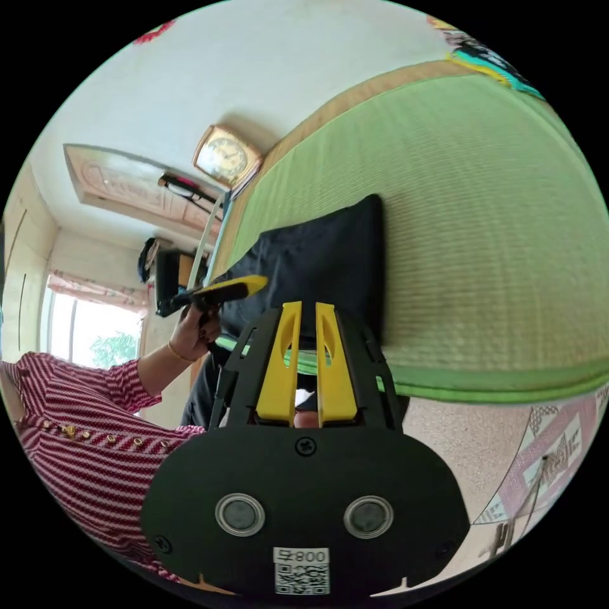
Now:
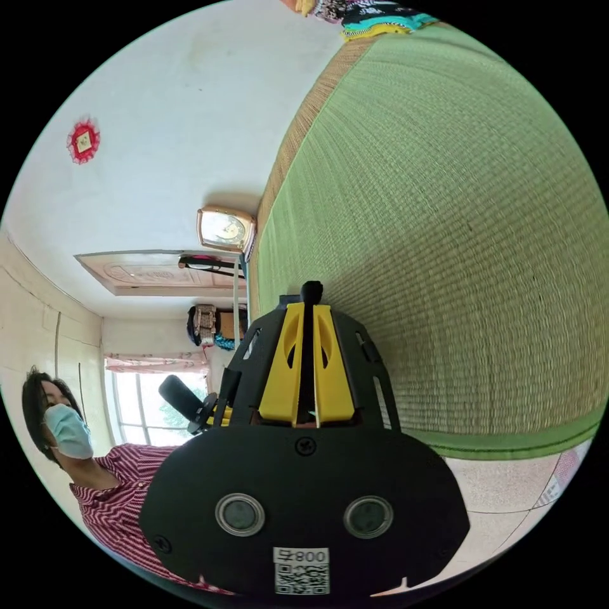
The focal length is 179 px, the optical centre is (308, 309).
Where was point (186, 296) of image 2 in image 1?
[149, 223]
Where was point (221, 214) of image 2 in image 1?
[232, 138]
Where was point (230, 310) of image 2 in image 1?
[191, 255]
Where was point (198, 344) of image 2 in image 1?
[144, 280]
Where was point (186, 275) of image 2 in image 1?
[160, 197]
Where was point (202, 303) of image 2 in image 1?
[163, 237]
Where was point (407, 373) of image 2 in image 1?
[468, 299]
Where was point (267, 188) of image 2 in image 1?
[294, 131]
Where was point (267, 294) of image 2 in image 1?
[255, 227]
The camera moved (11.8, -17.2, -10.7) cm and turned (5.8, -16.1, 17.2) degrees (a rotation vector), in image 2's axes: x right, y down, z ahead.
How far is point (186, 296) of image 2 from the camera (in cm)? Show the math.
Same point in image 1: (149, 223)
Lens distortion: too large to triangulate
Estimated depth ≈ 274.7 cm
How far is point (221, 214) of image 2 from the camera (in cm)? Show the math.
Same point in image 1: (232, 138)
Lens distortion: too large to triangulate
Estimated depth ≈ 124.6 cm
